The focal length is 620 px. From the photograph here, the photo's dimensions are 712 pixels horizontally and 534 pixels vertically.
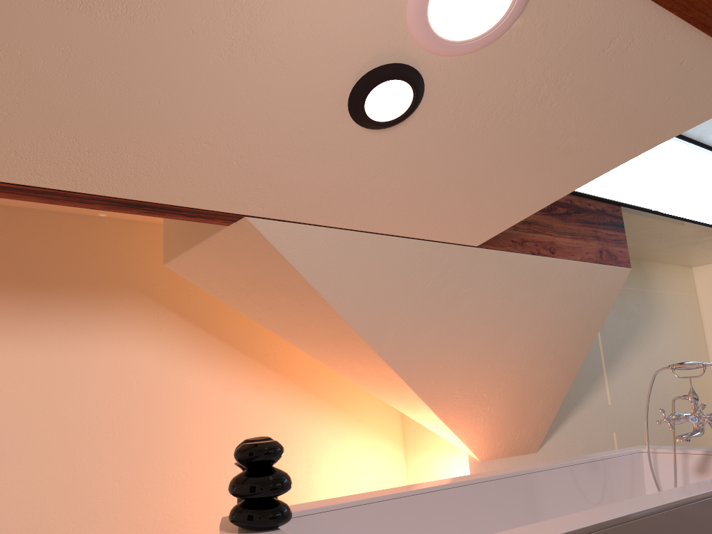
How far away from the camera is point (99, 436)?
287 cm

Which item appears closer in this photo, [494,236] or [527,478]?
[527,478]

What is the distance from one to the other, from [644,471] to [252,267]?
1922 mm

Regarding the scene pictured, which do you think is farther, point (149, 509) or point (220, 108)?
point (149, 509)

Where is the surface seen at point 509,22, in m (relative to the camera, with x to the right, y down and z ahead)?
(0.44, -0.77, 1.75)

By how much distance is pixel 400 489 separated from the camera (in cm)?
198

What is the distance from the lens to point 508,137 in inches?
85.3

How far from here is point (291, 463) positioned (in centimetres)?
343

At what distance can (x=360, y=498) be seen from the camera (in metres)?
1.85

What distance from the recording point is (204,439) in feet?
10.4

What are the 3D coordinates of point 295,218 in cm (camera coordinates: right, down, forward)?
(-21, -25, 211)

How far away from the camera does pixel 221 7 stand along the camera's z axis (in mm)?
1467

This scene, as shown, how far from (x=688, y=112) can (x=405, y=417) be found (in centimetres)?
234

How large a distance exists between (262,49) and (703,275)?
503cm

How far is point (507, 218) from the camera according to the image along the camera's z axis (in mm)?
2558

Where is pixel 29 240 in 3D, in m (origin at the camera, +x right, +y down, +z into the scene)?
(-1.51, -0.24, 2.86)

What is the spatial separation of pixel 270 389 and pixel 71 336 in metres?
1.07

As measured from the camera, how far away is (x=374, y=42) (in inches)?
66.1

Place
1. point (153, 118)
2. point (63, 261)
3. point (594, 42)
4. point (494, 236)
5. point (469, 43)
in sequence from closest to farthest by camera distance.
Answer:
point (153, 118) → point (469, 43) → point (594, 42) → point (494, 236) → point (63, 261)

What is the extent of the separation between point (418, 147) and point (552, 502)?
1407 millimetres

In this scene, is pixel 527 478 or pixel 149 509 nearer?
pixel 527 478

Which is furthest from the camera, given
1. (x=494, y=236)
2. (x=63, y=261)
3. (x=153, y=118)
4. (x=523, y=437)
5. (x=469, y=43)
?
(x=523, y=437)

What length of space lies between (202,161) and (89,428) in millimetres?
1669
